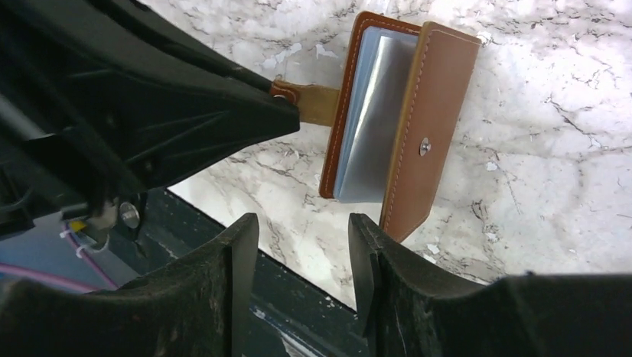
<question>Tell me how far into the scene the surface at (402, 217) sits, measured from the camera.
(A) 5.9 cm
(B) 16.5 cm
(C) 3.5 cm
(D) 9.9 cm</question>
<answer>(B)</answer>
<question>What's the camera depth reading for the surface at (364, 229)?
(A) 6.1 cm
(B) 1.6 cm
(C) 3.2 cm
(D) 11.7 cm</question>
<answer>(D)</answer>
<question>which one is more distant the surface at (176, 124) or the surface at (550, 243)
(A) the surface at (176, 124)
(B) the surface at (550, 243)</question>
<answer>(B)</answer>
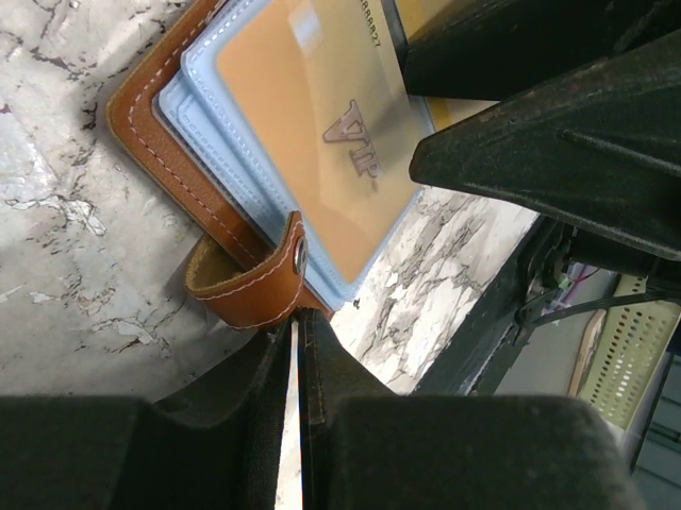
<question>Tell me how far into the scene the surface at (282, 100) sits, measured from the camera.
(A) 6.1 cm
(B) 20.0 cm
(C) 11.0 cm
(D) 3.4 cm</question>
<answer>(C)</answer>
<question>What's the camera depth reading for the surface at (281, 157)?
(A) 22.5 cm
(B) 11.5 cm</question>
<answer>(B)</answer>
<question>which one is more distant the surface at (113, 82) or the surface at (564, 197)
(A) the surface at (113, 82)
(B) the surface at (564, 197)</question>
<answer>(B)</answer>
